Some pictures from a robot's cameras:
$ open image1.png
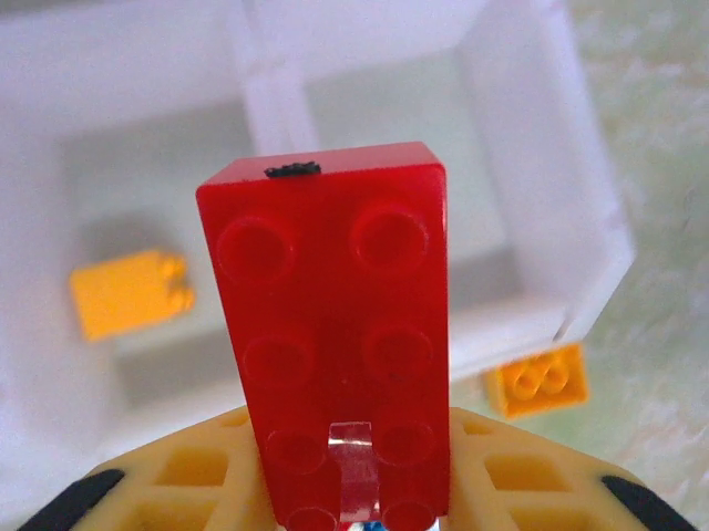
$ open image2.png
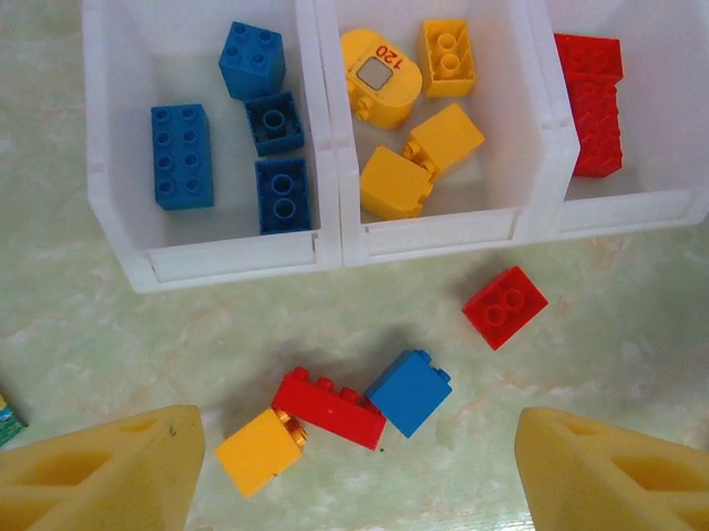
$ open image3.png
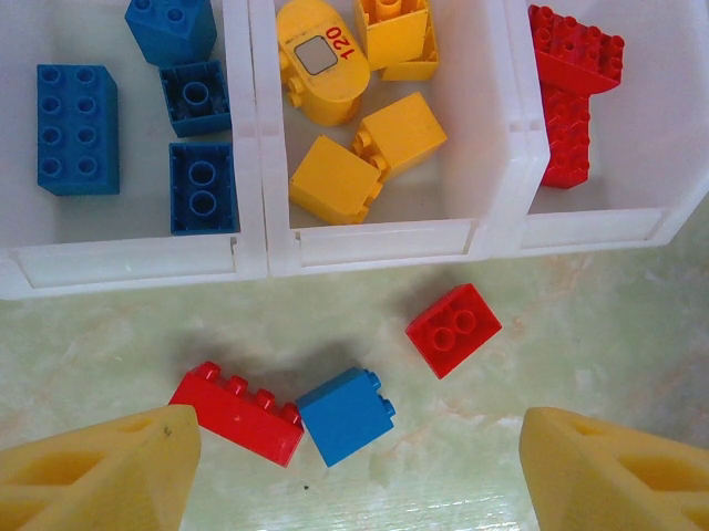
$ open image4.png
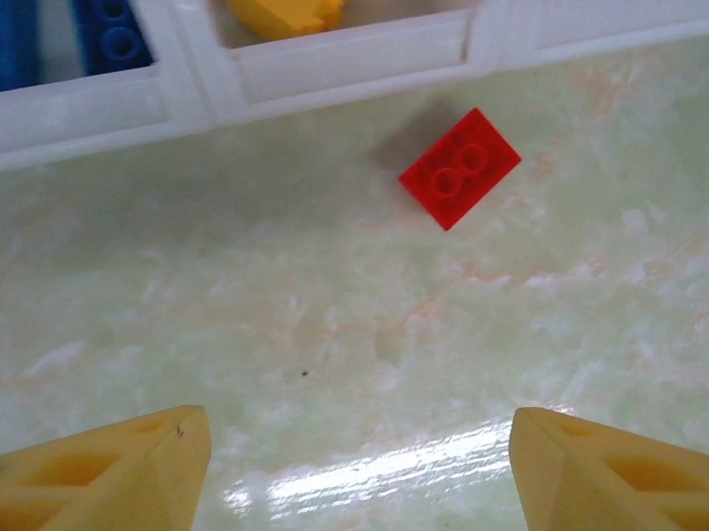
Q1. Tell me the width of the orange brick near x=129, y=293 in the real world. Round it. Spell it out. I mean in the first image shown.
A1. Three centimetres

